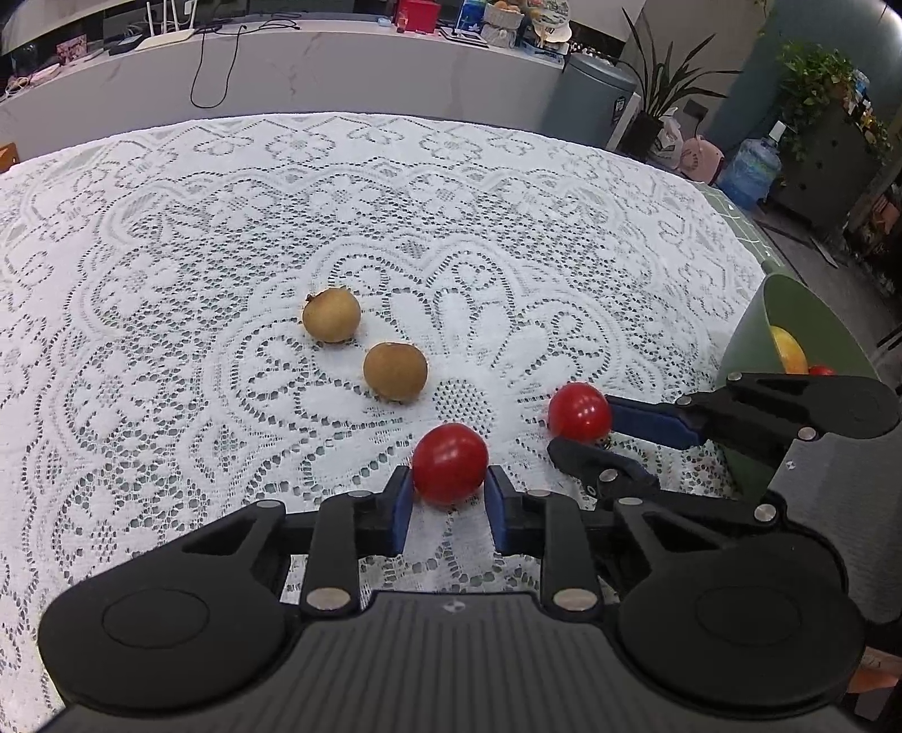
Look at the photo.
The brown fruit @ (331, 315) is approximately 3 cm in width.
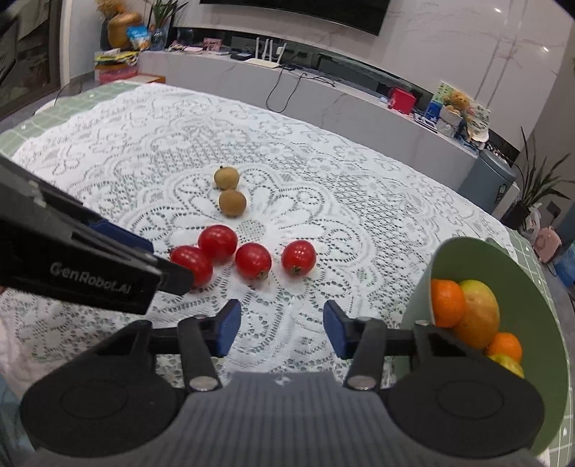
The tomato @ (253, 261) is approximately 3 cm in width.
